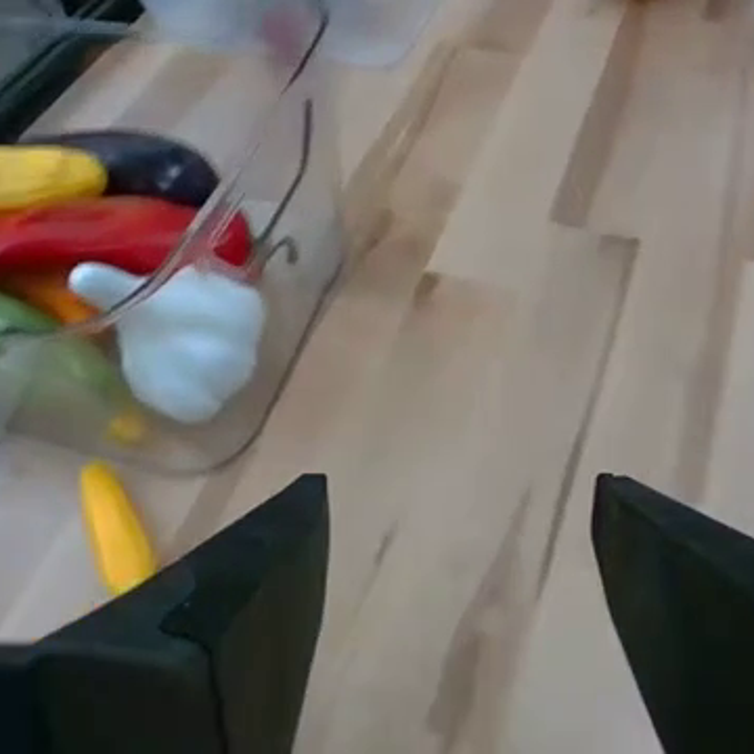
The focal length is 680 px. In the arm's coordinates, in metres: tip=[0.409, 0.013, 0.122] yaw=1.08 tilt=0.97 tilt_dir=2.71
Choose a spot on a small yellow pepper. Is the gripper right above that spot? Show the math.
Small yellow pepper: pixel (112, 526)
Where the gripper would land: (470, 681)
Offset right in the image ≈ -0.127 m
Offset up in the image ≈ 0.053 m
Image right, in the arm's axes = (cos(yaw), sin(yaw)) = (cos(1.08), sin(1.08)) = (0.471, 0.882)
Image up, in the arm's axes = (-sin(yaw), cos(yaw)) = (-0.882, 0.471)
Move = offset right * image right + offset up * image up = -0.127 * (0.471, 0.882) + 0.053 * (-0.882, 0.471) = (-0.107, -0.087) m
Target = tip + move = (0.409, 0.013) + (-0.107, -0.087) = (0.302, -0.074) m
Distance to move = sqrt((-0.107)^2 + (-0.087)^2) = 0.138 m
Lined up (within 0.02 m)? 0.138 >= 0.02, so no
